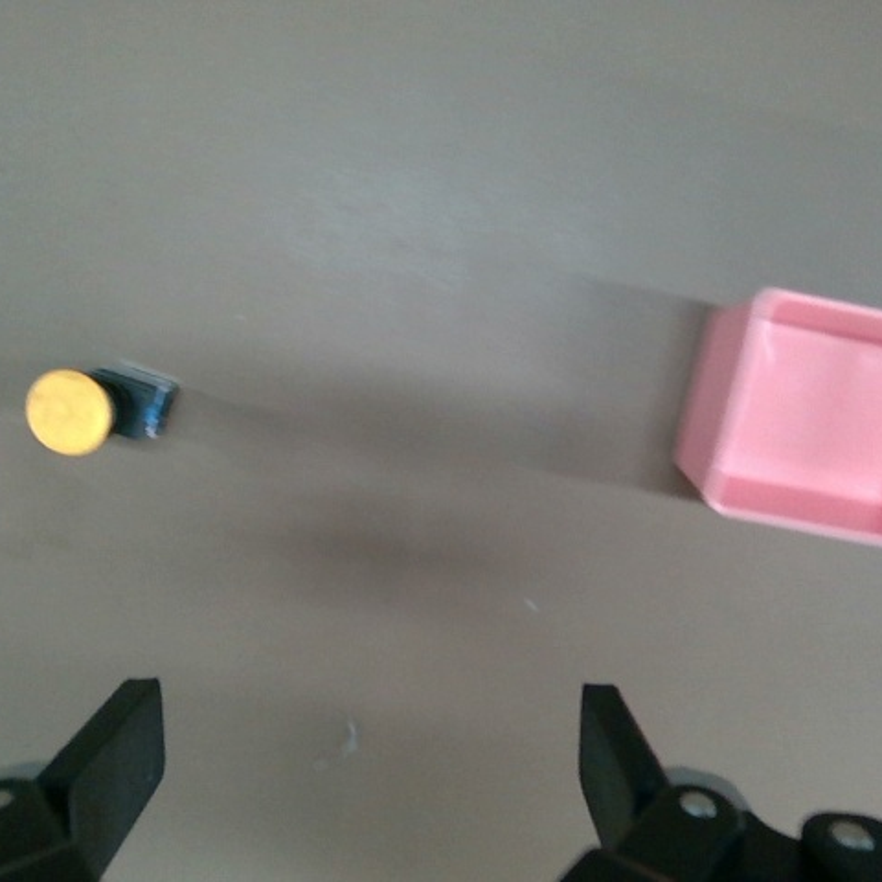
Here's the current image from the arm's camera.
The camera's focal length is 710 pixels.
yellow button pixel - (74, 410)
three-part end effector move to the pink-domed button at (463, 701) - not in frame
